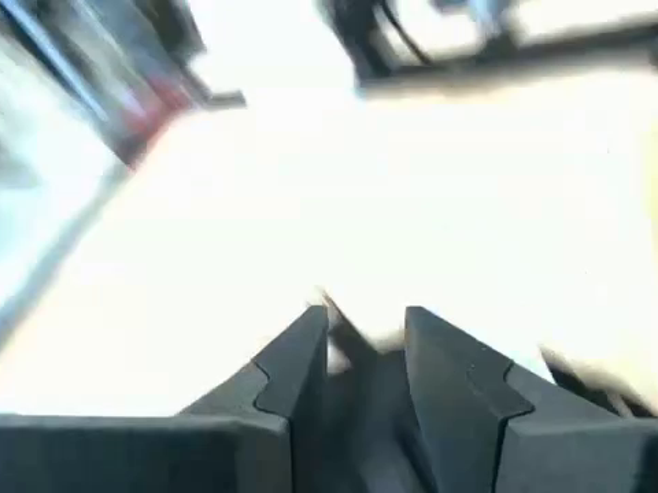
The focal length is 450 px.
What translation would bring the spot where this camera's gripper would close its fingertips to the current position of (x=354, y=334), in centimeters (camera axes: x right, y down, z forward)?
(1.3, 5.9, 29.0)

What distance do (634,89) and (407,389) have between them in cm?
42.9

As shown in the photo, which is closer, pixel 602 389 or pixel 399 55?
pixel 602 389

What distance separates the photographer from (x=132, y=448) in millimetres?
34

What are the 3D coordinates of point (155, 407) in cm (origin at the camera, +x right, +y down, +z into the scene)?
(-16.5, 15.3, 41.7)

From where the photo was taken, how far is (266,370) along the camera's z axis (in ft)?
0.231

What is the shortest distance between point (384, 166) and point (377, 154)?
31 mm

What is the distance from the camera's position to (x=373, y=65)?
61.7cm

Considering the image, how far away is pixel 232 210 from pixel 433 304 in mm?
318

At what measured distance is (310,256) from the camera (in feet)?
1.598

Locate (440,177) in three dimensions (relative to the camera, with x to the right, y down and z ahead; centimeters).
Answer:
(12.6, -7.8, 50.3)

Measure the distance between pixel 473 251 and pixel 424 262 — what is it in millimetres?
47

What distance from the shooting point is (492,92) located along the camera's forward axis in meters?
0.581

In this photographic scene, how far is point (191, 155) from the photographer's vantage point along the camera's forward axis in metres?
0.746

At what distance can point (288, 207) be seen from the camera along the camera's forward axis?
0.559m

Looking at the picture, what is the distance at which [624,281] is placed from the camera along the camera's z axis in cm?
35.1

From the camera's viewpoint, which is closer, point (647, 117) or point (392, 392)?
point (392, 392)

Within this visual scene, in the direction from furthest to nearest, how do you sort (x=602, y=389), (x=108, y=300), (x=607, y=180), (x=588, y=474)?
(x=108, y=300) > (x=607, y=180) > (x=602, y=389) > (x=588, y=474)

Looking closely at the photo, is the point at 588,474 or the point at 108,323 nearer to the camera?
the point at 588,474

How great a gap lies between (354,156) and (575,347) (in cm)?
35.4

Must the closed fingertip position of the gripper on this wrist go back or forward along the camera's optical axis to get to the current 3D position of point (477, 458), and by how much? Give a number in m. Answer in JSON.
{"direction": "back", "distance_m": 0.042}

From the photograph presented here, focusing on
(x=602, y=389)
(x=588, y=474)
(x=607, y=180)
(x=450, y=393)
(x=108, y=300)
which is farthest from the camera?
(x=108, y=300)

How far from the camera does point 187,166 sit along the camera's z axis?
723 mm

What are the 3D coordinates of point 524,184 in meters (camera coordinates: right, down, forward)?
(0.200, -0.064, 0.455)

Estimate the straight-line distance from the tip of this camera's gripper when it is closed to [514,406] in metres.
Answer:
0.051

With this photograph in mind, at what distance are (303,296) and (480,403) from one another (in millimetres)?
389

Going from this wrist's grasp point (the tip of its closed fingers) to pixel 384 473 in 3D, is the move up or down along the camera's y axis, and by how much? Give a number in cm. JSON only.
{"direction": "down", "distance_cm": 13.9}
